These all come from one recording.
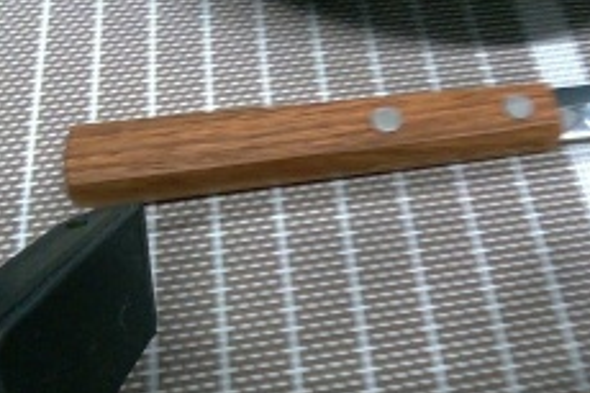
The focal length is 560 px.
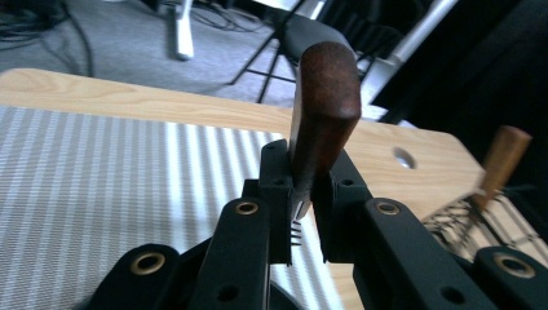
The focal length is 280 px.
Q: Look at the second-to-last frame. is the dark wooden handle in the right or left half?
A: Left.
